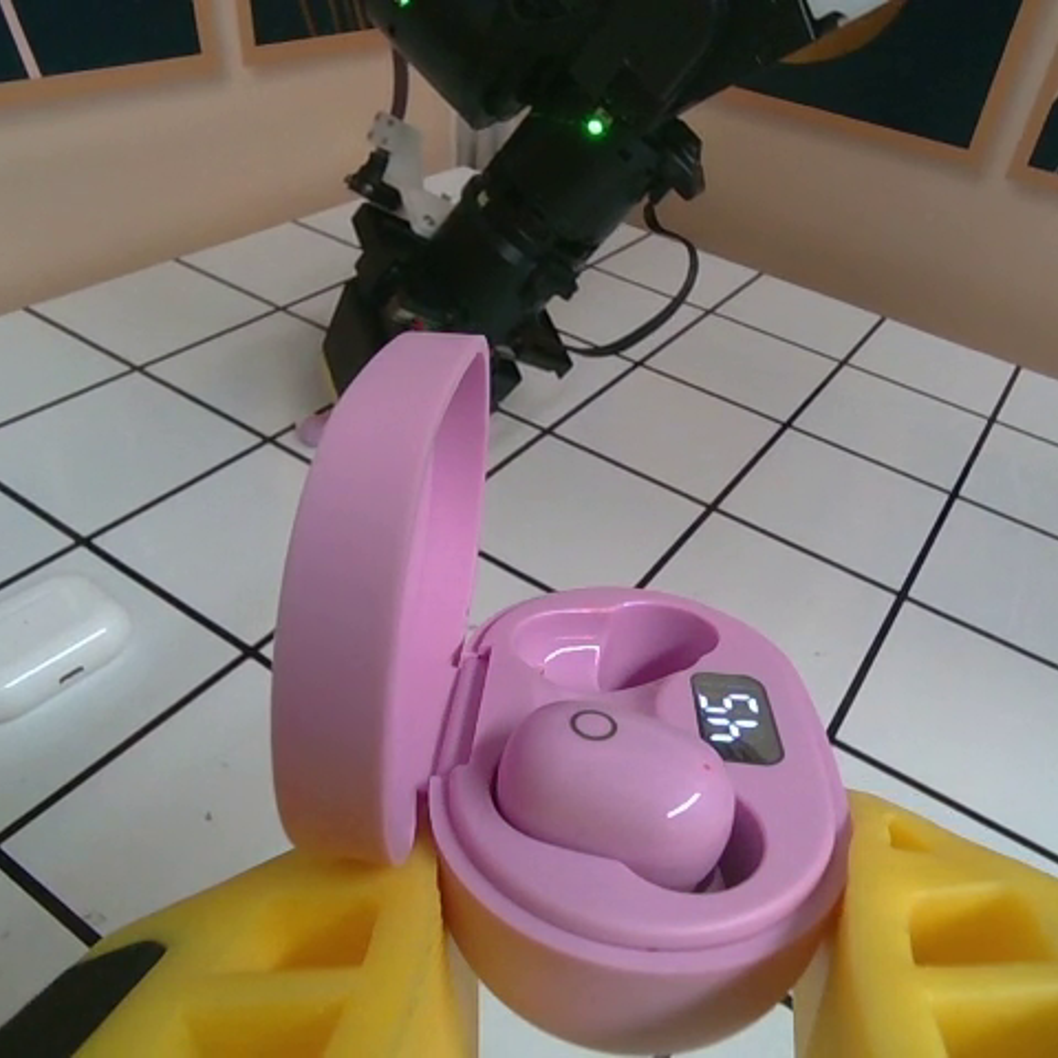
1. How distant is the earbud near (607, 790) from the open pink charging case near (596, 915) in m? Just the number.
0.010
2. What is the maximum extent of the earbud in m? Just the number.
0.021
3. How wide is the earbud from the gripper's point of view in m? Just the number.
0.013
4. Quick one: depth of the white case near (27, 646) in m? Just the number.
0.297
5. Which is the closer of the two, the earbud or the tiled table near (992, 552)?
earbud
